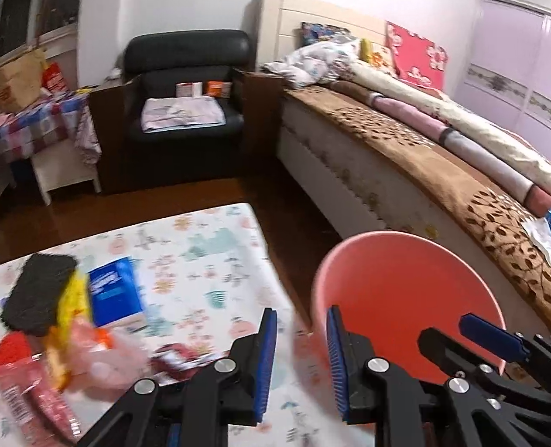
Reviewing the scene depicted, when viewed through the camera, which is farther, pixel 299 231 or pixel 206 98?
pixel 206 98

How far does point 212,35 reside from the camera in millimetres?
1347

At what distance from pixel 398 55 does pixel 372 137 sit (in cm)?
166.8

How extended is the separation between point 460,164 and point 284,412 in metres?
0.757

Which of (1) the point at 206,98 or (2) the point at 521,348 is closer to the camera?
(2) the point at 521,348

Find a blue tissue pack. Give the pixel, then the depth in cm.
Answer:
(115,290), 21.2 cm

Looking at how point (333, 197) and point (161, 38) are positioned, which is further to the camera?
point (161, 38)

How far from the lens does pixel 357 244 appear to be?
0.287 m

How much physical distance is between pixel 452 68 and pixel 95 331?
324.0 cm

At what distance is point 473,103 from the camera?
2.121 meters

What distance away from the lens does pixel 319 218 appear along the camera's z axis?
118.8cm

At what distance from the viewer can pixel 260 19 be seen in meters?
1.363

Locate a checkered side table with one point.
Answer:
(17, 133)

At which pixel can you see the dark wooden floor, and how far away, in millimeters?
(169, 194), 1219 millimeters

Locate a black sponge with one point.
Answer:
(39, 295)

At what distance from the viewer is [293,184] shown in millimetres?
1403

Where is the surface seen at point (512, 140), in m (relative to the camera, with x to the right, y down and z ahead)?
(0.728, -0.286, 0.565)

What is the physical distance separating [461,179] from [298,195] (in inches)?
33.36

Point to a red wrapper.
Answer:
[25,382]

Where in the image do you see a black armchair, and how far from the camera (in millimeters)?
[187,53], 1308 millimeters

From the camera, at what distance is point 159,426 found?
58 millimetres

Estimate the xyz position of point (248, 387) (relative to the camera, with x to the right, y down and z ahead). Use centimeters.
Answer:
(-0.9, 5.0, 7.1)

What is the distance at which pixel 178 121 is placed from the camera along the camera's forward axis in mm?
1075
